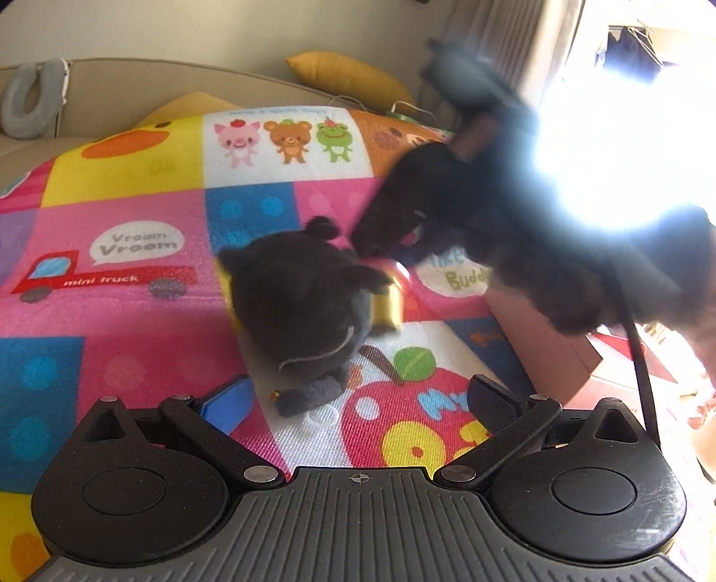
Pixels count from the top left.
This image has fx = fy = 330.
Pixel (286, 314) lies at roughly 0.151 m from the camera.
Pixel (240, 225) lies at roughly 0.308 m from the camera.
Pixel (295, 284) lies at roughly 0.151 m from the camera.
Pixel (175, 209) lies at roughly 0.286 m from the camera.
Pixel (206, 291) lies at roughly 0.224 m from the camera.
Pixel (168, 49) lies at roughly 0.784 m from the camera.
